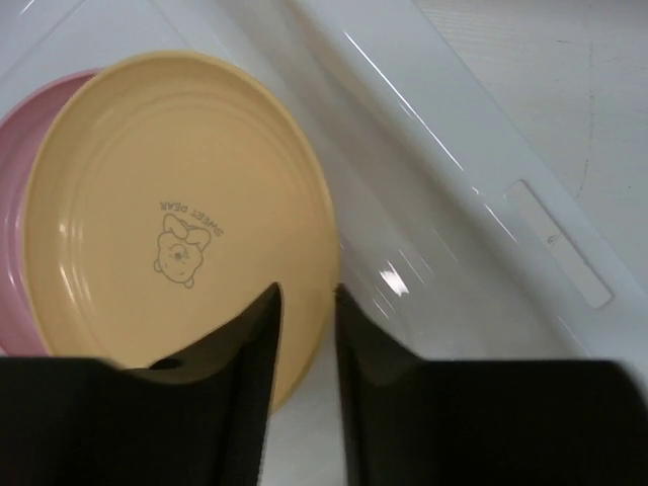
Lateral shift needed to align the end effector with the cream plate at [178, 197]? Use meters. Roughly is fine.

Left 0.06 m.

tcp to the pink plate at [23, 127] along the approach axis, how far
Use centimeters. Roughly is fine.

11 cm.

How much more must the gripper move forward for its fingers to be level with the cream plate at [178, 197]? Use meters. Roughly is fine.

0.05 m.

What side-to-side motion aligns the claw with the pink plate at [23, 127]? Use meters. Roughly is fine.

Left 0.16 m.

